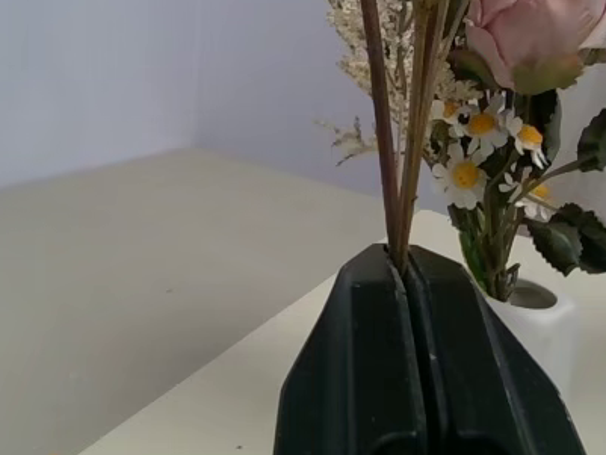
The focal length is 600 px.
please estimate depth for pixel (70, 437)
(Unit: cm) No need to be exact. Tell me briefly. Answer: About 33 centimeters.
please estimate depth for pixel (309, 352)
(Unit: cm) No need to be exact. Tell me briefly. Answer: About 7 centimeters.
please estimate depth for pixel (402, 348)
(Unit: cm) No need to be exact. Tell me briefly. Answer: About 7 centimeters.
please estimate depth for pixel (460, 393)
(Unit: cm) No need to be exact. Tell me briefly. Answer: About 6 centimeters.
please estimate depth for pixel (41, 454)
(Unit: cm) No need to be exact. Tell me briefly. Answer: About 31 centimeters.
please estimate depth for pixel (73, 442)
(Unit: cm) No need to be exact. Tell me briefly. Answer: About 32 centimeters.
What's the depth to pixel (154, 324)? (Unit: cm) No need to be exact. Answer in a sentence. Answer: The camera is 44 centimeters from pixel (154, 324).
Pixel (41, 454) and pixel (309, 352): distance? (Unit: cm) No need to be exact. Tell me briefly. Answer: 29 centimeters
